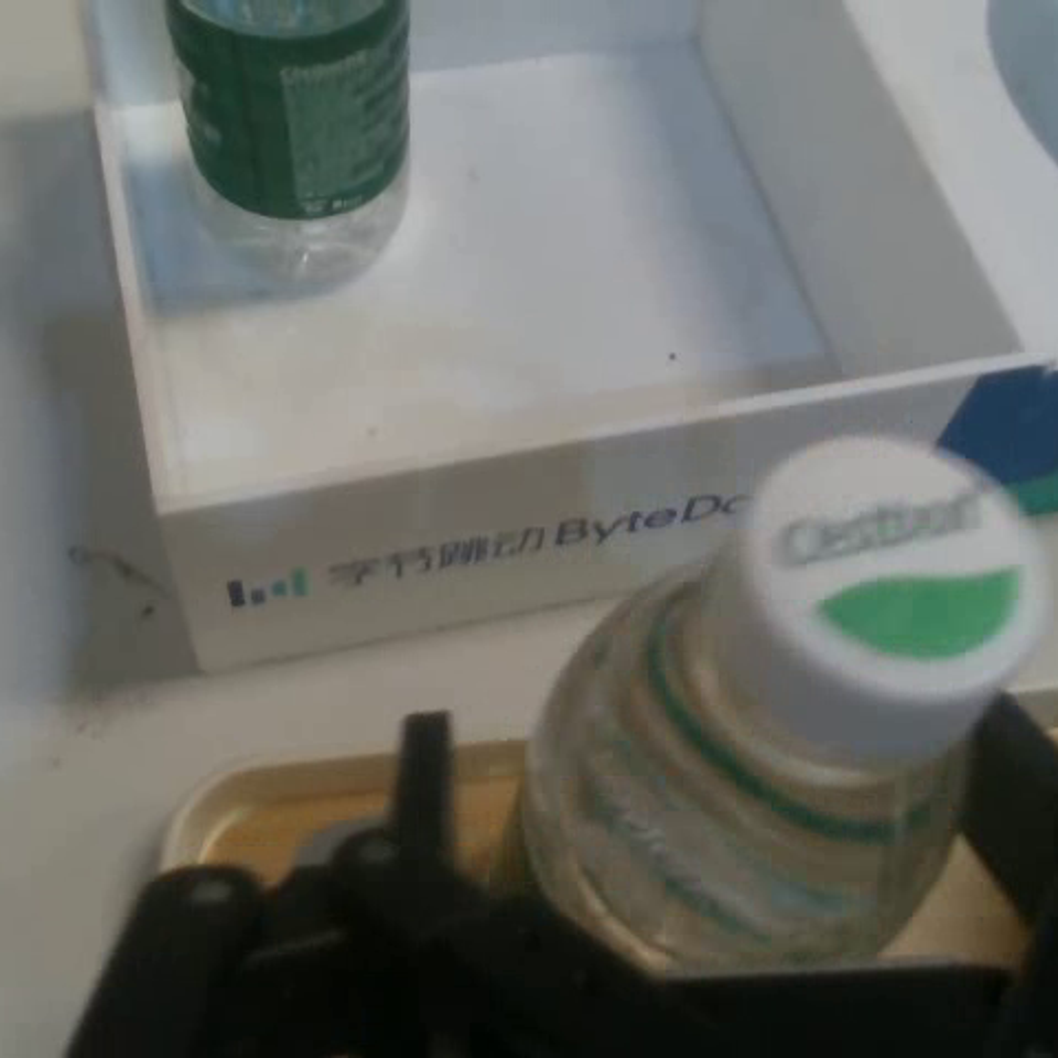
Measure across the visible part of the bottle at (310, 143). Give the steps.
Real size ≈ 5.7 cm
Edge pixels: (190, 143), (406, 143)
Size in the image = 406 - 190 = 216 px
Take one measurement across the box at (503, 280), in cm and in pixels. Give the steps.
Real size ≈ 19.5 cm
Edge pixels: (131, 338), (961, 209)
Size in the image = sqrt((961 - 131)^2 + (338 - 209)^2) = 840 px
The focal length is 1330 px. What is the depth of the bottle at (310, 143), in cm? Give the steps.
Distance from the camera = focal length * real size / size in the image = 1330 * 5.7 / 216 = 35.1 cm
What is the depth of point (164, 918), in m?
0.122
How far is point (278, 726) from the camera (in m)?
0.329
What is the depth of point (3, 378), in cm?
37.6
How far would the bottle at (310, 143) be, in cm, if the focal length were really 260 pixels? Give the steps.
Distance from the camera = focal length * real size / size in the image = 260 * 5.7 / 216 = 6.9 cm
